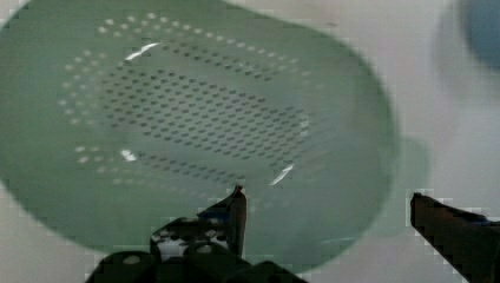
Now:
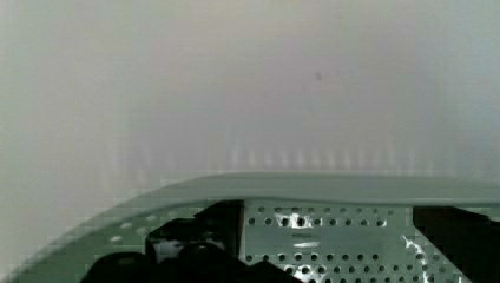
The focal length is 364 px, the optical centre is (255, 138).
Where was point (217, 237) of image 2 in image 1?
on the gripper
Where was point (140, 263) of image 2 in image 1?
on the gripper
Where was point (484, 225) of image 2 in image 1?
on the gripper
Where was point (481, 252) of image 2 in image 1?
on the gripper
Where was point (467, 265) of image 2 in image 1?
on the gripper
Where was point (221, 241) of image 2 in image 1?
on the gripper
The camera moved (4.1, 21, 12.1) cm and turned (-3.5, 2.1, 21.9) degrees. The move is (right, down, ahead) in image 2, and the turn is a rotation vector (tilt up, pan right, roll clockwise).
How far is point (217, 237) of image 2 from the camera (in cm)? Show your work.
Same point in image 1: it moves with the camera, so can't triangulate
Depth ≈ 11.9 cm
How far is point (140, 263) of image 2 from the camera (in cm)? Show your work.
Same point in image 1: it moves with the camera, so can't triangulate
Depth ≈ 9.6 cm
